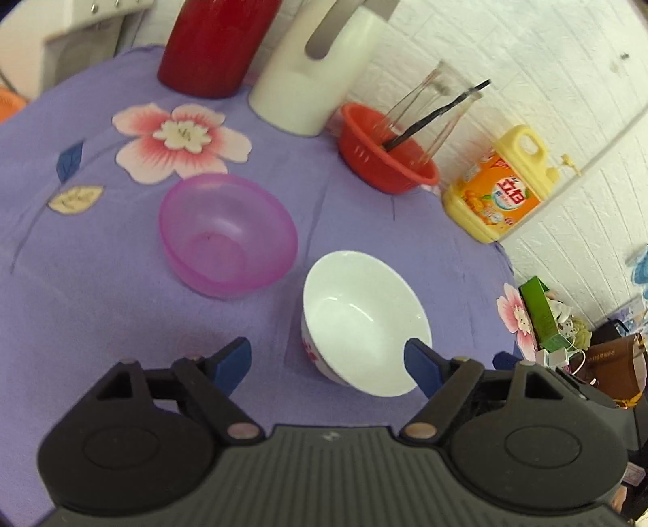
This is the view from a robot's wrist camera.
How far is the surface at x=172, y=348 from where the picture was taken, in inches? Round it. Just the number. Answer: 7
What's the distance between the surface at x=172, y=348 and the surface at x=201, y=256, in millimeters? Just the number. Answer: 77
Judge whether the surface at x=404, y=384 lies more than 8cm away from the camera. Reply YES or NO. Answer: YES
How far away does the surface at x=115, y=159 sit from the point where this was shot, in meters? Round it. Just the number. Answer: 0.21
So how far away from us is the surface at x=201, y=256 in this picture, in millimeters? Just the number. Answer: 216
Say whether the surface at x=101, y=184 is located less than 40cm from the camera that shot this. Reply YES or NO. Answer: YES
